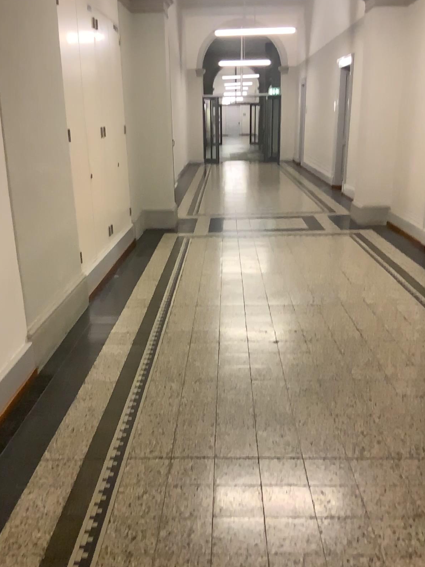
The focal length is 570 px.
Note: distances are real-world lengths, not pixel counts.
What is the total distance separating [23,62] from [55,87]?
0.66m

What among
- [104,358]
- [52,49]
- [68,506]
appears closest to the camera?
[68,506]

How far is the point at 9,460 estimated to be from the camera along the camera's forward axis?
8.64ft

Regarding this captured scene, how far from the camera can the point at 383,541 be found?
2103 mm

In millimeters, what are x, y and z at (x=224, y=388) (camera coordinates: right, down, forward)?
(73, 621, 3379)

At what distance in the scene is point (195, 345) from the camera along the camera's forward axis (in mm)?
4036

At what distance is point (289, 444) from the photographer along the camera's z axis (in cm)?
275

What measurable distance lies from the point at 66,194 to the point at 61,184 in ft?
0.49

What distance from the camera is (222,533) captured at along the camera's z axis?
2.14m

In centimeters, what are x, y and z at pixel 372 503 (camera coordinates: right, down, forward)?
(65, 89, 231)

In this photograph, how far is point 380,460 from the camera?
8.53 ft

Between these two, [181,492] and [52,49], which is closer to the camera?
[181,492]

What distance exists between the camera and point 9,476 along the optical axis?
251 cm

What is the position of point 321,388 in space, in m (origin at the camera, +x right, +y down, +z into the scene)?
(0.64, 0.61, 3.34)

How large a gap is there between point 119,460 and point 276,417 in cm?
86

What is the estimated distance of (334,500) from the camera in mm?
2327

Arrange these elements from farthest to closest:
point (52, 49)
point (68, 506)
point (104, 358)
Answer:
point (52, 49) → point (104, 358) → point (68, 506)

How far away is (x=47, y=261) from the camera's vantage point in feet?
13.0

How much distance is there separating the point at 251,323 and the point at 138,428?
170cm

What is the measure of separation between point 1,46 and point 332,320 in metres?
2.92

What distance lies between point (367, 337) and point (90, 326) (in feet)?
6.85
